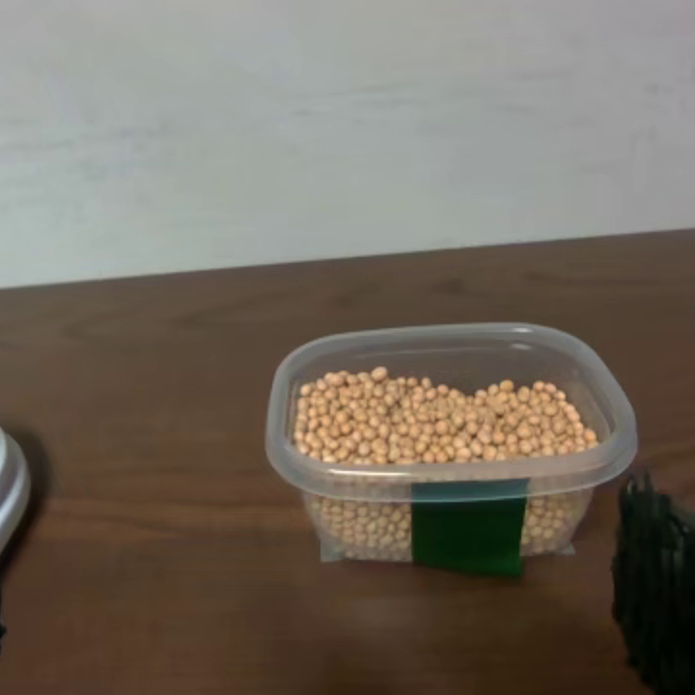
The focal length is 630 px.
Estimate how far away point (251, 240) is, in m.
0.612
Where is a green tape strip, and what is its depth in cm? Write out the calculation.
Location: (466, 531)
Endpoints: (412, 528), (520, 528)
Apparent size = 520 - 412 = 108 px
Real size ≈ 4.6 cm
Distance = focal length * real size / apparent size = 630 * 4.6 / 108 = 26.8 cm
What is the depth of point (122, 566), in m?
0.318
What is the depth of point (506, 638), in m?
0.260
